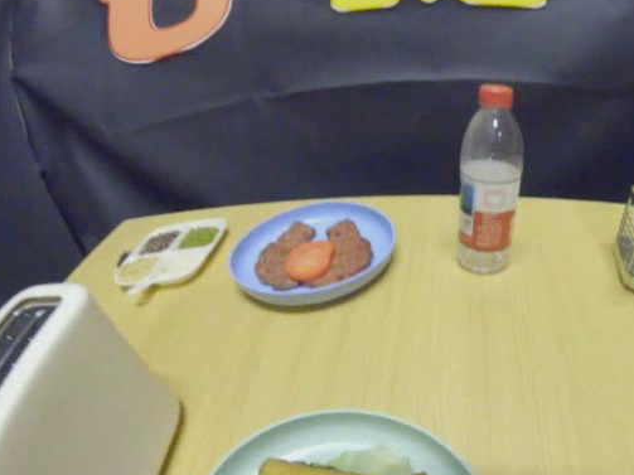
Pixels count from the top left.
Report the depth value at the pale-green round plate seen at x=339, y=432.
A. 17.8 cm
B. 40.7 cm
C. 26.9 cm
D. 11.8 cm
C
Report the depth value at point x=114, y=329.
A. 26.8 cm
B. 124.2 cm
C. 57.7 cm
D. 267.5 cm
A
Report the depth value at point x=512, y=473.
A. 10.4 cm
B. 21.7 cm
B
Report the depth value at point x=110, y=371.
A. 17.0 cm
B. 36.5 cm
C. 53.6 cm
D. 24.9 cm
D
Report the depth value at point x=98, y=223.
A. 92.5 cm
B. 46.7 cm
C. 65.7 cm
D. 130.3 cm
A
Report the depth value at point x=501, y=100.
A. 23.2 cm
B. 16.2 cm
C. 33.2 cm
C
